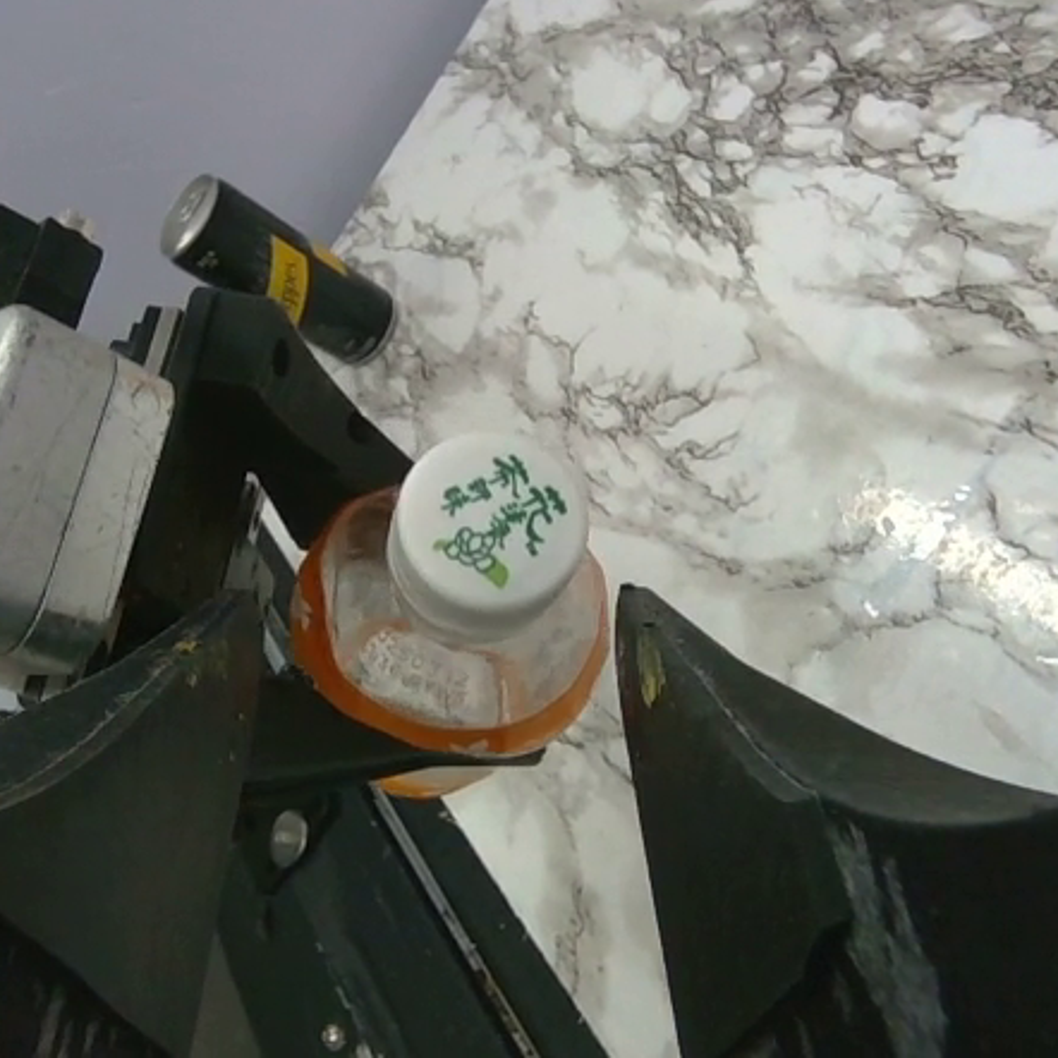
Prompt: open gripper how much for the white cap at (491, 520)? In centimetres, please. Reply in plain English.
Response: 2.8 cm wide.

Prompt: In this picture, how far from the camera is the bottle at (448, 613)? In centimetres, please. Reply in plain English.
Response: 14.1 cm or so.

Prompt: Next, the distance between the bottle at (448, 613) and the white cap at (491, 520). In centimetres, please. Reply in plain English.
Response: They're about 1.5 cm apart.

